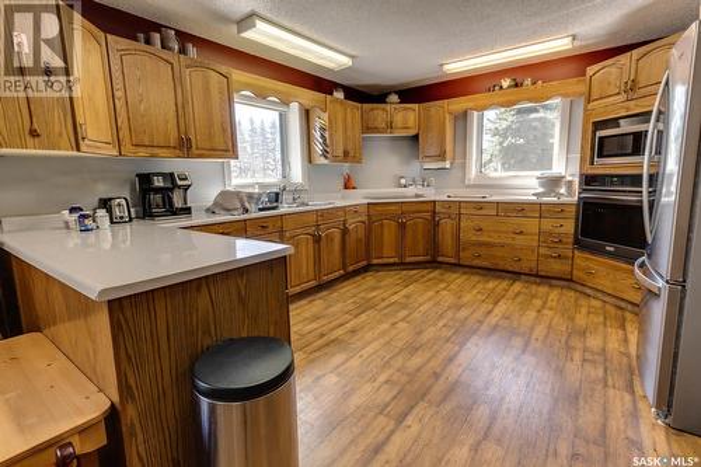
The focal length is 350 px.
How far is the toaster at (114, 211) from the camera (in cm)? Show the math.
Opposite edges: (97, 207), (130, 207)
Actual size ≈ 23.2 cm
Size in the image = 130 - 97 = 33 px
Distance = focal length · actual size / size in the image = 350 · 23.2 / 33 = 246.1 cm
